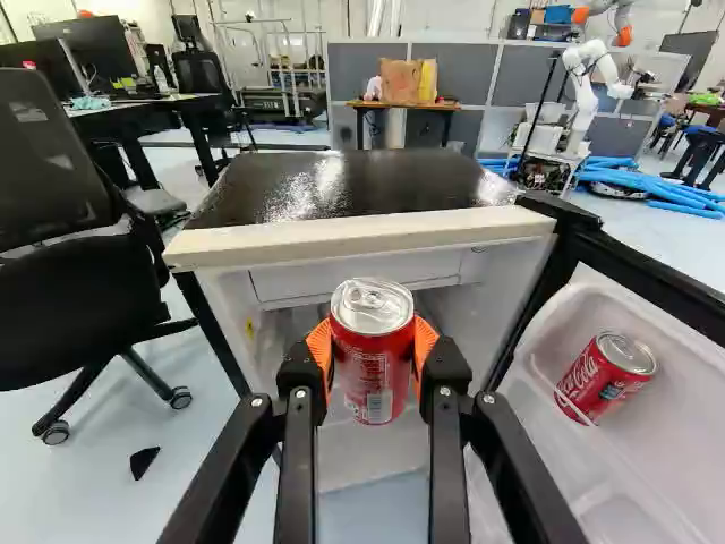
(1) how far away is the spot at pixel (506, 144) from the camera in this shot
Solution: 302.2 cm.
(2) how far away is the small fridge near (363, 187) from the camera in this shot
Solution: 40.0 cm.
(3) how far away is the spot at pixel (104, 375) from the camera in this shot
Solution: 101.2 cm.
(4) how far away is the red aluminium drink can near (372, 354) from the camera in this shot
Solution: 16.4 cm.
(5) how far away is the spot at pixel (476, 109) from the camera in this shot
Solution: 282.4 cm.
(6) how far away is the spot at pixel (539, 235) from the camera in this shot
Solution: 33.2 cm.
